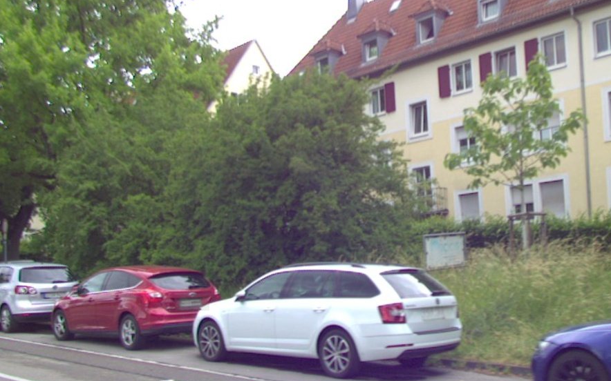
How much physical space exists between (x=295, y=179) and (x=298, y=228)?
6.07 feet

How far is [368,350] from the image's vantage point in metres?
8.42

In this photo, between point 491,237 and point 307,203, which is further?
point 491,237

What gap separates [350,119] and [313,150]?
1.62 m

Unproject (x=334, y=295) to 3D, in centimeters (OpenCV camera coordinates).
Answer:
(39, 134, 893)

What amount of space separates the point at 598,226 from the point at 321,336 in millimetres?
12303

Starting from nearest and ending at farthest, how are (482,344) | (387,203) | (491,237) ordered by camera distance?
(482,344) < (387,203) < (491,237)

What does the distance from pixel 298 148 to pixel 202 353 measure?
586cm

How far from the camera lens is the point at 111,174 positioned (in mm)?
21445

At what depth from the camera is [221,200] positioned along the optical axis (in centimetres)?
1682

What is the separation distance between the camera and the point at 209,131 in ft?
57.0

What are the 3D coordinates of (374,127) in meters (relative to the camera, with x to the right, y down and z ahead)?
(1.82, -1.58, 17.97)

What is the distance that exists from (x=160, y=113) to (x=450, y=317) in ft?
51.0

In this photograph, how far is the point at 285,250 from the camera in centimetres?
1635

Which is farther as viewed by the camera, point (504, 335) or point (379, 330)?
point (504, 335)

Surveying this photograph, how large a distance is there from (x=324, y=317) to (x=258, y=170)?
7.29 meters

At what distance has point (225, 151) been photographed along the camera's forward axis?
1582 cm

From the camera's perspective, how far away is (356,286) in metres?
8.75

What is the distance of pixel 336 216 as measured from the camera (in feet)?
53.1

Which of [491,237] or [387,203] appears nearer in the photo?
[387,203]

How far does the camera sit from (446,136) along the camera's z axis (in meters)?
29.3

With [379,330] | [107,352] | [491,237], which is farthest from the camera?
[491,237]

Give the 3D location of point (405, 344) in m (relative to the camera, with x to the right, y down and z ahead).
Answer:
(1.22, 1.82, 8.21)
